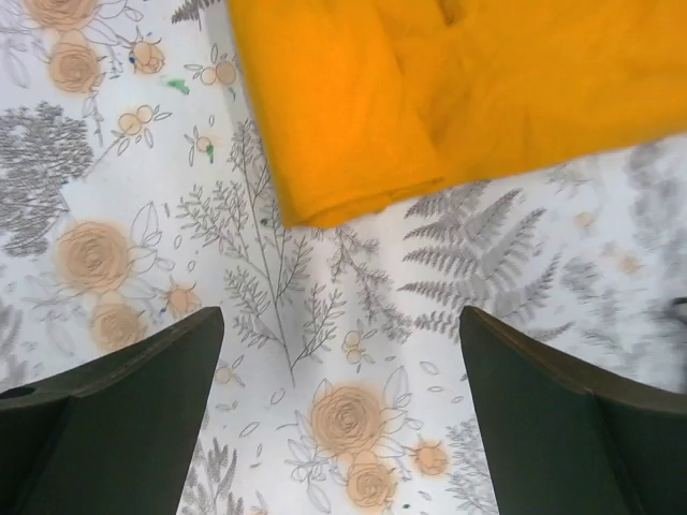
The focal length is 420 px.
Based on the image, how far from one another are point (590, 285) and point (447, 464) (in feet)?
0.468

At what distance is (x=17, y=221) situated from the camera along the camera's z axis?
0.229 m

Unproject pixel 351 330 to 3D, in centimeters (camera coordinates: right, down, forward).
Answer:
(0.4, 4.0, 24.8)

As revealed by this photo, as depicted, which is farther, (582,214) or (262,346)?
(582,214)

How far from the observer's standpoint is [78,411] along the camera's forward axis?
0.069 metres

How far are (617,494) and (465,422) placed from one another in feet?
0.663

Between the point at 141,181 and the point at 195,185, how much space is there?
30 mm

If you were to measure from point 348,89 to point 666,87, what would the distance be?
0.202 m

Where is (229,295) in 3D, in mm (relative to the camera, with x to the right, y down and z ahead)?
(-66, 19, 241)

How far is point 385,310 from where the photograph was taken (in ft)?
0.822

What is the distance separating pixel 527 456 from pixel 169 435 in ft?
0.280

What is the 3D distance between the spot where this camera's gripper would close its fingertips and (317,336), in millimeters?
101

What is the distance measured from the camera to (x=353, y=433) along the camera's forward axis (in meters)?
0.248

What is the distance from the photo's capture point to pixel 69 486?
0.068 meters

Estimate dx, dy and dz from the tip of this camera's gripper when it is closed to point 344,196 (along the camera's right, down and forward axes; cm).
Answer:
(0.1, -5.2, 6.2)

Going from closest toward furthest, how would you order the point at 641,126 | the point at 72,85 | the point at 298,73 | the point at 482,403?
1. the point at 482,403
2. the point at 298,73
3. the point at 72,85
4. the point at 641,126

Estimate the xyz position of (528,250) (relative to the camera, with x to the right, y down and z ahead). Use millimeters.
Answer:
(114, -7, 260)

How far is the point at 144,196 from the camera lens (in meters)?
0.236

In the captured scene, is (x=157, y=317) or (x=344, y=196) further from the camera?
(x=157, y=317)

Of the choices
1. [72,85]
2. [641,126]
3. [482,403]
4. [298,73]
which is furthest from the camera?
[641,126]

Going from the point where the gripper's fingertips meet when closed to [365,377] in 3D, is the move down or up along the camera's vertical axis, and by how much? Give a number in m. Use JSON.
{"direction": "down", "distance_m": 0.049}

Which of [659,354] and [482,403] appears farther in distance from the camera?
[659,354]

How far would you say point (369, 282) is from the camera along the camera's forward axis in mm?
249

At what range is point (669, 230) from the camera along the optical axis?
0.269 metres

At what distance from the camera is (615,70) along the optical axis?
0.839 ft

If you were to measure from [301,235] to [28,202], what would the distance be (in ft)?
0.495

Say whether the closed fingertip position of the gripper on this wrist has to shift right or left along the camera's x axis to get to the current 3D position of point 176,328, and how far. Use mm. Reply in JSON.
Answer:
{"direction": "left", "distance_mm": 46}
